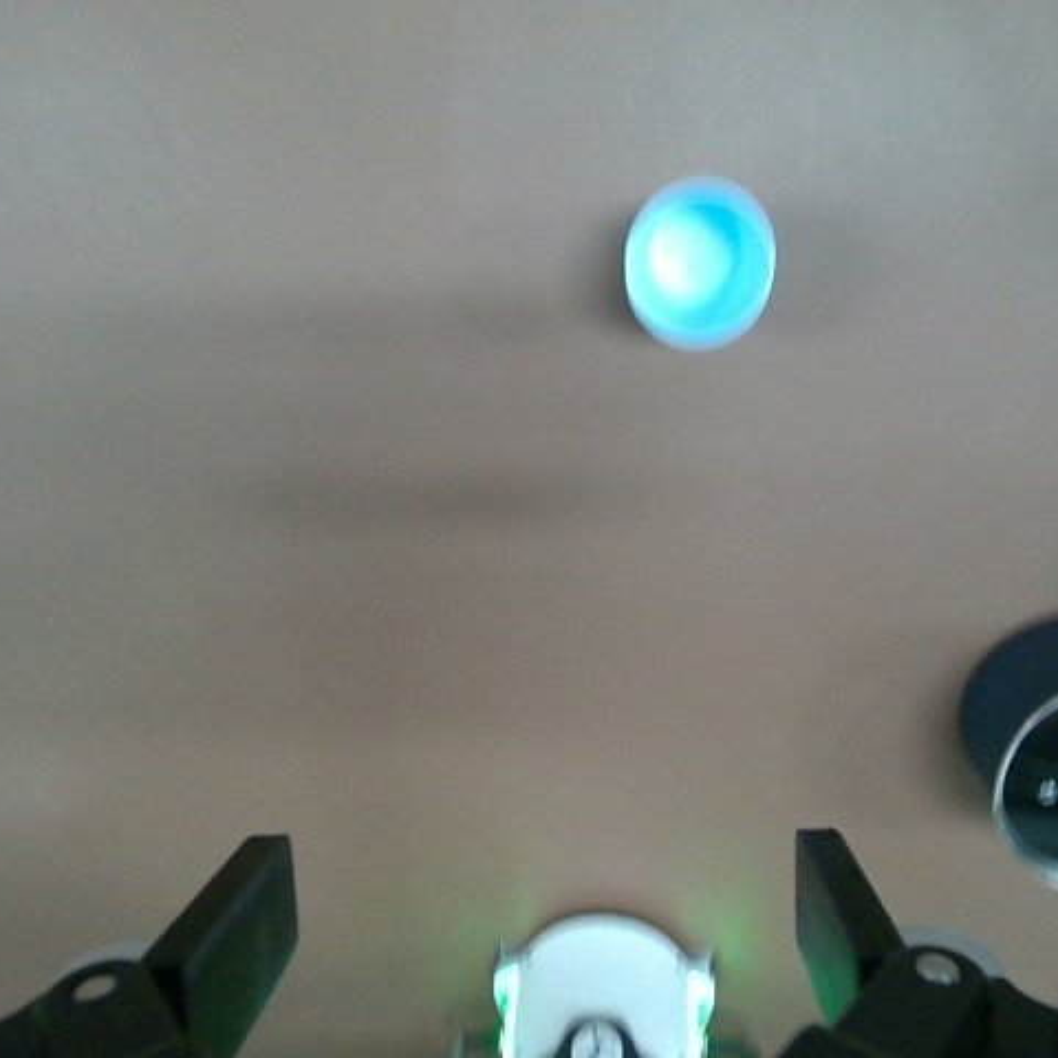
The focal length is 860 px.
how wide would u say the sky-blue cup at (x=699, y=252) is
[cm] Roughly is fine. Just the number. 8
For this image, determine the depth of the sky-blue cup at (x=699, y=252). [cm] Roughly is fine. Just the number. 49
